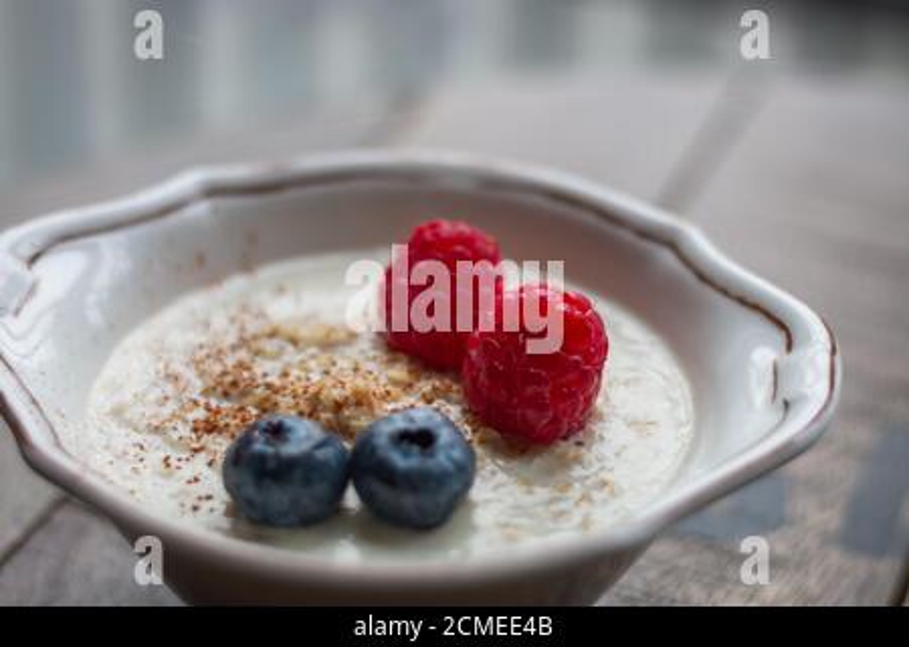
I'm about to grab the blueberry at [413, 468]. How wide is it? approx. 1.6 centimetres
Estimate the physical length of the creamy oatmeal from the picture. approx. 8.5 centimetres
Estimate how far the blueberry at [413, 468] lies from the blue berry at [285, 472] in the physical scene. approx. 1.6 centimetres
